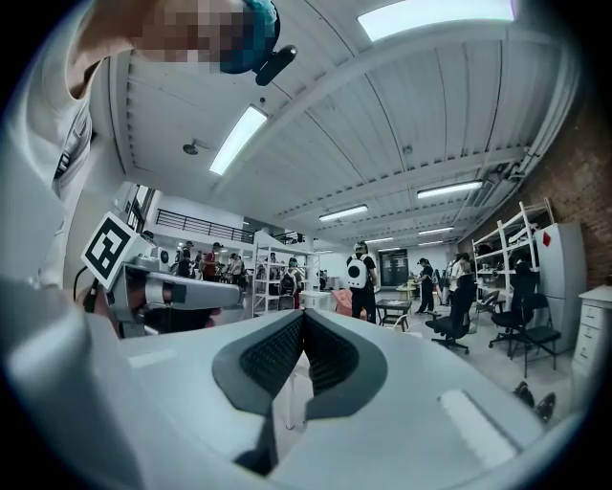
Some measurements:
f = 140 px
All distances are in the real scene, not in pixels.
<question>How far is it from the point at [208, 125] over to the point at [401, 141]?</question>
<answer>Roughly 8.4 feet.</answer>
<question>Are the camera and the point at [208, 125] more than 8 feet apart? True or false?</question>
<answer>False.</answer>
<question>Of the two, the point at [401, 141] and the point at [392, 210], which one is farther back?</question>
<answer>The point at [392, 210] is further.</answer>
